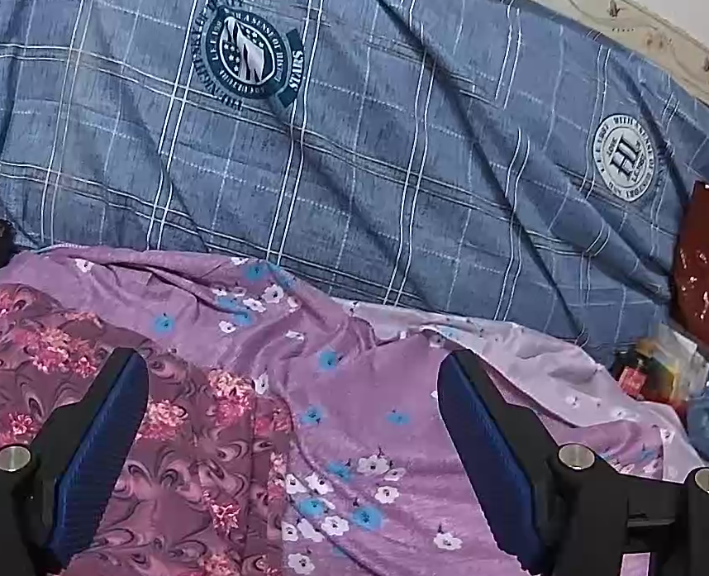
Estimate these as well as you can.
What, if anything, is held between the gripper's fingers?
The gripper is open and isn't holding anything.
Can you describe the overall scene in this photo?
Several patterned fabrics are spread out, including a blue plaid one with round emblems, a purple one with white and blue flowers, and a dark reddish one with pink floral designs. Two black and blue gripper fingers reach in from the bottom of the view. A few small items are partly visible at the right edge.
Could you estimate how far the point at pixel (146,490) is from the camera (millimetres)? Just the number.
333
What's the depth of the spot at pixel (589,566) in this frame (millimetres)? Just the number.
62
